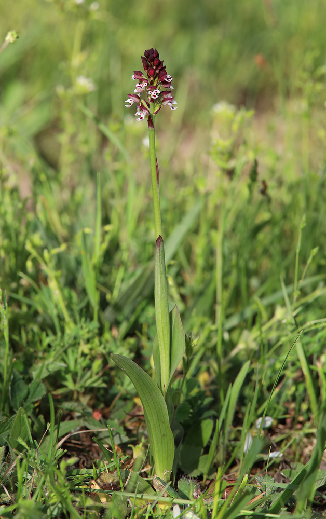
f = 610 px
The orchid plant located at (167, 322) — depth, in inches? 10.1 inches
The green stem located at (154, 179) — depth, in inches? 9.6 inches
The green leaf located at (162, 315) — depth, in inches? 10.1 inches
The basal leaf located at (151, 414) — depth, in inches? 10.3 inches
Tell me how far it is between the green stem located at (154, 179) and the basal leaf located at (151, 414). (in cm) 10.0 centimetres
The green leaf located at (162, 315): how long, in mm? 66 millimetres
